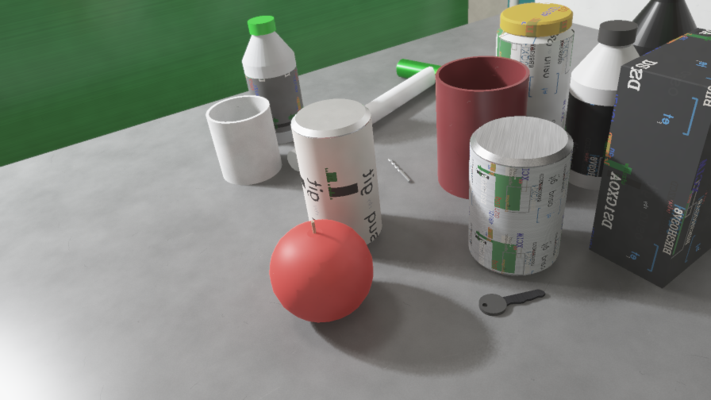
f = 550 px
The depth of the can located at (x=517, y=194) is 39.2 cm.
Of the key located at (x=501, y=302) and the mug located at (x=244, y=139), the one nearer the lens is the key.
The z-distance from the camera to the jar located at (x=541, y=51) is 55.2 cm.
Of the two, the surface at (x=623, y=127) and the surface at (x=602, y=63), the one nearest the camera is the surface at (x=623, y=127).
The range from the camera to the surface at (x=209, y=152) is 67.4 cm.
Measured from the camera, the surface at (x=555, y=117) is 59.9 cm away.
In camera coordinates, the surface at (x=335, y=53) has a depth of 104.8 cm.
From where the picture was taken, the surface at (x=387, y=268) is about 46.5 cm away.
